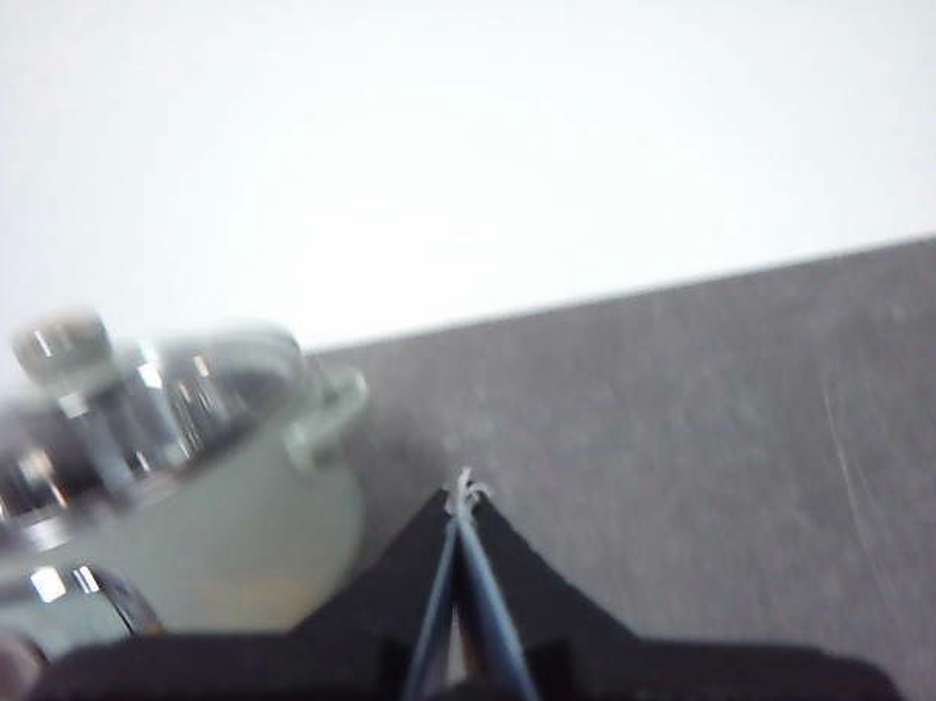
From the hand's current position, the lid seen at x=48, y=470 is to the left.
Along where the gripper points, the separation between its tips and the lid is 29 centimetres.
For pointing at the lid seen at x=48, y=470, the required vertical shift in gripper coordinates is down.
